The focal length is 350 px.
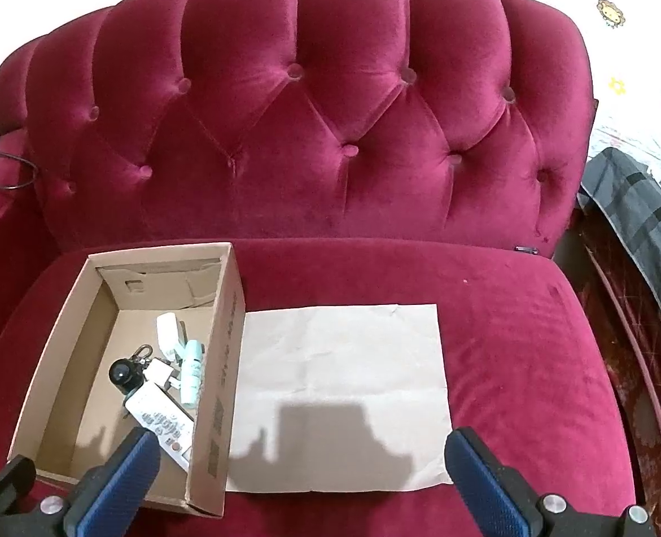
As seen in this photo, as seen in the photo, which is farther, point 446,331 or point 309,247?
point 309,247

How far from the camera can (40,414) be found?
0.251 meters

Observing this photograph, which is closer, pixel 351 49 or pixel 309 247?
pixel 351 49

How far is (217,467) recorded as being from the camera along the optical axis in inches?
10.96

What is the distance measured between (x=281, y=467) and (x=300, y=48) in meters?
0.575

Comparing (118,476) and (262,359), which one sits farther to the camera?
(262,359)

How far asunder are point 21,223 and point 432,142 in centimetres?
77.4

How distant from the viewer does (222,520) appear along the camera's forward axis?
0.269 metres

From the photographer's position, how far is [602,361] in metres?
0.414

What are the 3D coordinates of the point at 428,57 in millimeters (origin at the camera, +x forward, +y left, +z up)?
(453, -154, 333)

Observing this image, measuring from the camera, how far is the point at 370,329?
17.14 inches

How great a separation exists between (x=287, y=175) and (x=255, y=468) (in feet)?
1.384

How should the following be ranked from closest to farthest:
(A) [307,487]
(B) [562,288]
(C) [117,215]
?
(A) [307,487], (B) [562,288], (C) [117,215]

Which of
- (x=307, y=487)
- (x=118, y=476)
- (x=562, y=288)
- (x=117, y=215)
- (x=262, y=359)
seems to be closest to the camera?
(x=118, y=476)

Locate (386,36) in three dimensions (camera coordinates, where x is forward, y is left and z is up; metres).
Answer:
(0.439, -0.091, 0.359)

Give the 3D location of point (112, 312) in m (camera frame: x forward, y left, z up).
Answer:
(0.441, 0.324, -0.055)

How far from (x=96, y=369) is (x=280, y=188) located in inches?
15.42

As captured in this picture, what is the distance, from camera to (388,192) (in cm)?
55.4

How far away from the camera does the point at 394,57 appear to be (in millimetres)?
459

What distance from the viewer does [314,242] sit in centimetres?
58.1

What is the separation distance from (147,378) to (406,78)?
55.9 centimetres

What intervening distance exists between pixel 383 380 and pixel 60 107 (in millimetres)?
722

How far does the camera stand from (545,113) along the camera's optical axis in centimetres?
45.9
